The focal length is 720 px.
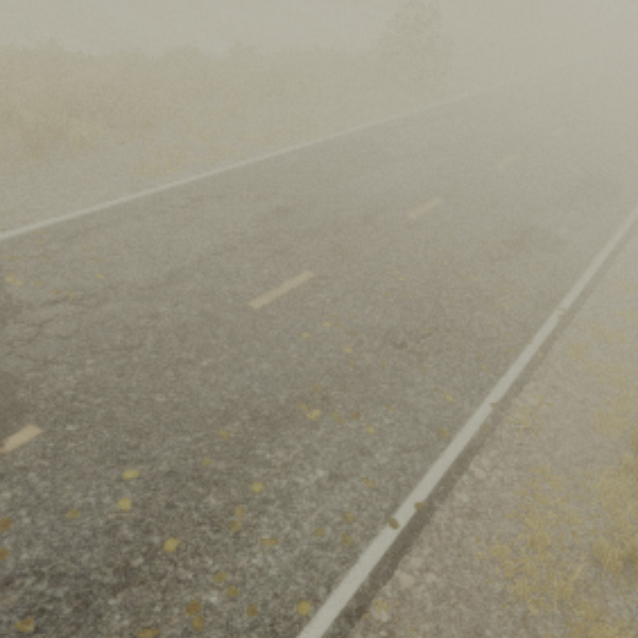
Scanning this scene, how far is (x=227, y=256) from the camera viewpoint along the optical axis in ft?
39.7

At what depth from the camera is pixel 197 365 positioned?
950cm

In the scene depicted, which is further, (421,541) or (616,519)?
(616,519)

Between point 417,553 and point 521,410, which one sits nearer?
point 417,553

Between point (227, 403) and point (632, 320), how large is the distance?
8174 millimetres

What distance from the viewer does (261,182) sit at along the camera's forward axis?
15113 mm

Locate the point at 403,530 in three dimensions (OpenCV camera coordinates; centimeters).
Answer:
(92, 229, 763)

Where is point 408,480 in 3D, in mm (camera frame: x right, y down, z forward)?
(1051, 1889, 8259)

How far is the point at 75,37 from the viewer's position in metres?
23.3

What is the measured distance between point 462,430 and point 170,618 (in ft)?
14.3

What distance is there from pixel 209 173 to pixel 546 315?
7124 mm

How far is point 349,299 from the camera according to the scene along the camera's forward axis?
11505mm

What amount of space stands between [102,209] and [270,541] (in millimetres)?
7604

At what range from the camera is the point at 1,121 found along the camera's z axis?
52.6 feet

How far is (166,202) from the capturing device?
44.8 ft

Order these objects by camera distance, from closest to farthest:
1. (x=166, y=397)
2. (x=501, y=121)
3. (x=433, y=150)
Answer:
(x=166, y=397), (x=433, y=150), (x=501, y=121)

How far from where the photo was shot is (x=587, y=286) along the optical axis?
13.7m

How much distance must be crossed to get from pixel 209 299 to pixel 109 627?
5.41m

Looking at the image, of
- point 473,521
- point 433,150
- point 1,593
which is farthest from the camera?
point 433,150

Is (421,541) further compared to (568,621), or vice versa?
(421,541)

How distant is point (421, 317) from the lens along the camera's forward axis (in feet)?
37.5

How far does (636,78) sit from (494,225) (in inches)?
1008

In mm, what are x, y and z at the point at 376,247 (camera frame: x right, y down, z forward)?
(1112, -1238, 13254)
